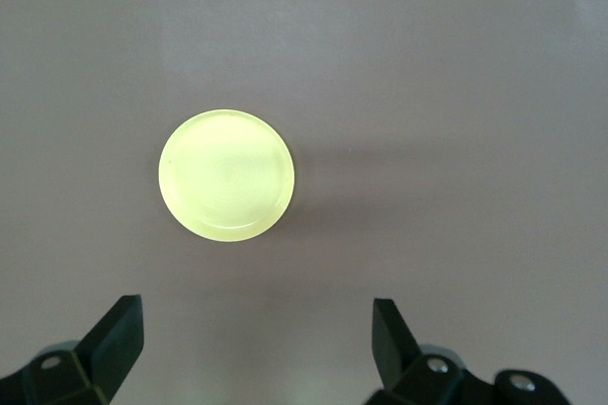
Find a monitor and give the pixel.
Monitor not found
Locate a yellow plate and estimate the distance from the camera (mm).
(227, 176), 548 mm
